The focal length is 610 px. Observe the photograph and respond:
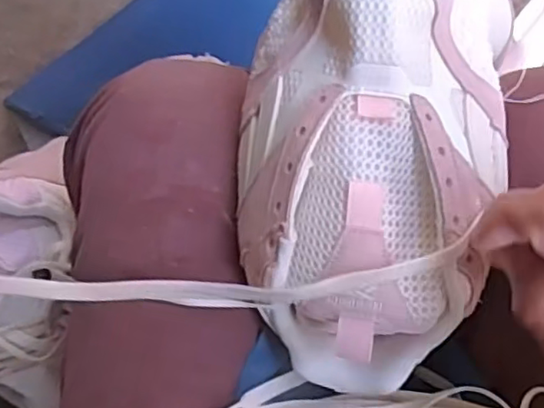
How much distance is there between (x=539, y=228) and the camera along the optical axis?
180 mm

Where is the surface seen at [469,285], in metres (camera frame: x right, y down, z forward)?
(0.086, 0.035, 0.253)

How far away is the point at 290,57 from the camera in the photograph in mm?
284

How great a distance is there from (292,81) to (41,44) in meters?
0.663

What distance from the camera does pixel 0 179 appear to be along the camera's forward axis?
426mm

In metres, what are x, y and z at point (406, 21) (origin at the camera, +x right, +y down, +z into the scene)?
(0.058, -0.077, 0.250)

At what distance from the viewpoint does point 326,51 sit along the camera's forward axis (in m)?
0.271

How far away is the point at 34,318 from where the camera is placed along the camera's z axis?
0.449 meters

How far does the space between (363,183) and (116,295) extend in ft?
0.419

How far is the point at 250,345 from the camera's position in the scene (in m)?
0.327

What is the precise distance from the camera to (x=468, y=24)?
0.912 feet

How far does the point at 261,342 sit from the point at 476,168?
14.5cm

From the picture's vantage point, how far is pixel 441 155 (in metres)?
0.255

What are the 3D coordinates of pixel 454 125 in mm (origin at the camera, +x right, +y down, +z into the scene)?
(84, -35, 266)

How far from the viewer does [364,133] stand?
255mm
